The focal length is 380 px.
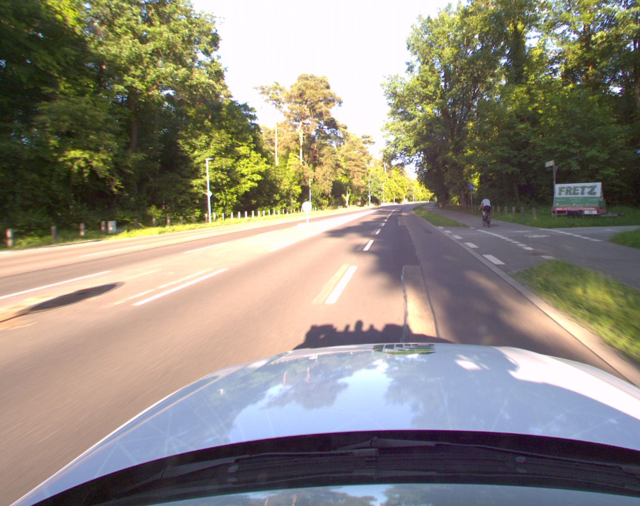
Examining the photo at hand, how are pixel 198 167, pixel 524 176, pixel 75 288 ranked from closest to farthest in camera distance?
1. pixel 75 288
2. pixel 524 176
3. pixel 198 167

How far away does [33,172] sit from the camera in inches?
958

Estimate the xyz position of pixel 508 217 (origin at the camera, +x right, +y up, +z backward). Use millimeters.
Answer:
(12168, 2118, -22518)

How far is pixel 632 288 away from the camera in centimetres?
544

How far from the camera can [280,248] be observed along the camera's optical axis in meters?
13.3

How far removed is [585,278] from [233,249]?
1073 cm

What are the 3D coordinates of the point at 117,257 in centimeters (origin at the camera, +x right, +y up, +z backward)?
(-599, -1, -1331)

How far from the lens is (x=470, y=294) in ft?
19.4

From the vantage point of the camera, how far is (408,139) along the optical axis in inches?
1582

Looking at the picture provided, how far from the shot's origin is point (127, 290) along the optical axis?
25.8ft

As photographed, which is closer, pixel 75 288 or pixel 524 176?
pixel 75 288

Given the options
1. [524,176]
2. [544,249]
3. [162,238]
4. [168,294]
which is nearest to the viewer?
[168,294]

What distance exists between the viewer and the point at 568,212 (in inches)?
745

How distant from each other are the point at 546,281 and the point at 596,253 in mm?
4452

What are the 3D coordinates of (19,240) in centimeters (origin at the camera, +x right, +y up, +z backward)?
(-1435, 87, -2230)

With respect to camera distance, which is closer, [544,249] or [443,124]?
[544,249]

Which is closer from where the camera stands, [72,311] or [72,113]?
[72,311]

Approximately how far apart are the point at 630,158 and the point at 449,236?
1447 centimetres

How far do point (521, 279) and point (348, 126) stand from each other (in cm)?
6417

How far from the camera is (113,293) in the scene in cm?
768

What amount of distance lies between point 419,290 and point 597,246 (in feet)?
24.9

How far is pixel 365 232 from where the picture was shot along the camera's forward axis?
62.1ft

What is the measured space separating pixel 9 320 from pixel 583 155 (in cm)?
2471
